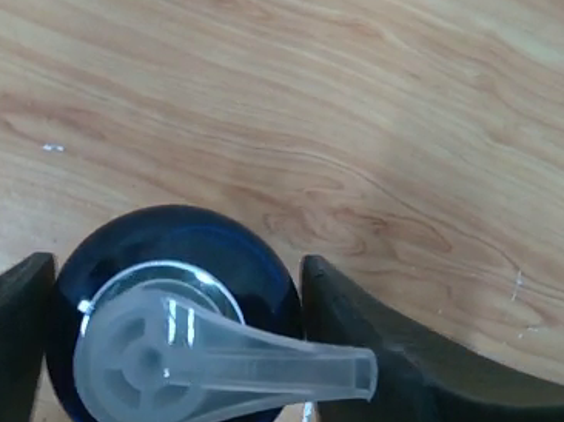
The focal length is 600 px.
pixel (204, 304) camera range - 12 centimeters
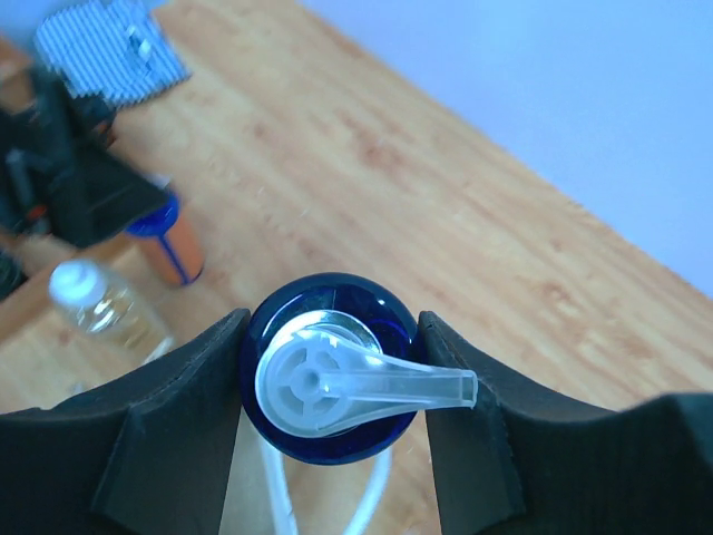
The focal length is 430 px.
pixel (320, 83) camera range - 66 centimeters
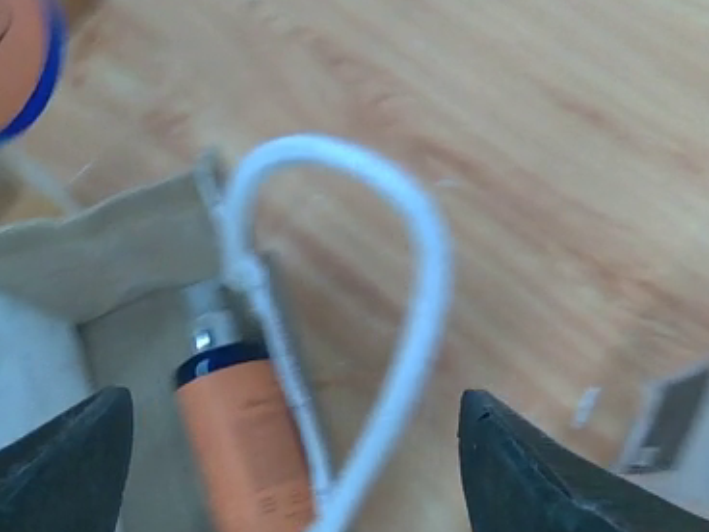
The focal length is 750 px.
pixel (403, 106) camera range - 49 centimeters
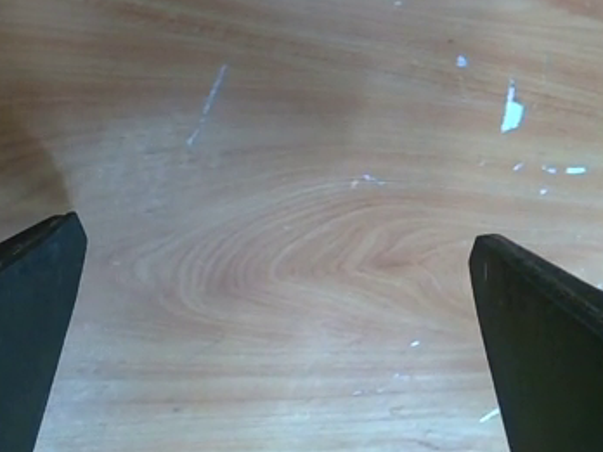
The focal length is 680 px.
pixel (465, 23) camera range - 17 centimeters
